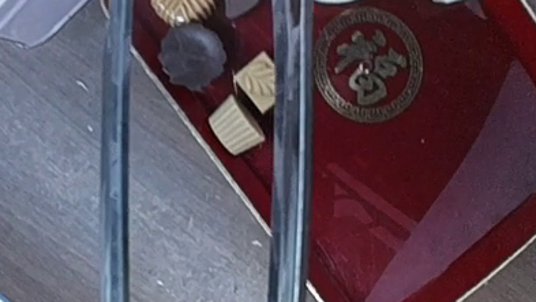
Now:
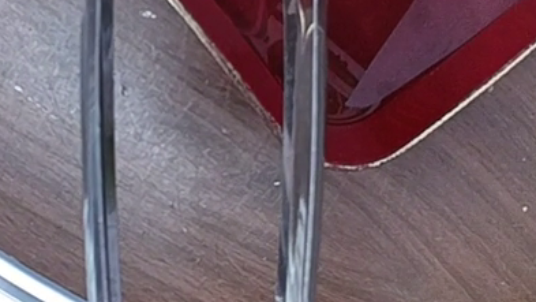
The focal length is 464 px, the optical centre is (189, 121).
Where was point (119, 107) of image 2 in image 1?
[231, 300]
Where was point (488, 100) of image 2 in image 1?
[484, 290]
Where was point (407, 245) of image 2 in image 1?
out of view
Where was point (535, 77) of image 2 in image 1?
[520, 270]
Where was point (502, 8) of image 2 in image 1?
[494, 228]
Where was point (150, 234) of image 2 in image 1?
out of view
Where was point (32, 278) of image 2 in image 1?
out of view
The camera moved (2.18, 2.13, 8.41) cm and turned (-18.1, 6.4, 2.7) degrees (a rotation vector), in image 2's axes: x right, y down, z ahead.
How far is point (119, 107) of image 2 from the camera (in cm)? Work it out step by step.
Match in image 1: (231, 300)
Lens distortion: too large to triangulate
Depth ≈ 16.0 cm
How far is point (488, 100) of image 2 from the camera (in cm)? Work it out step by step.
Match in image 1: (484, 290)
Lens distortion: too large to triangulate
Depth ≈ 14.9 cm
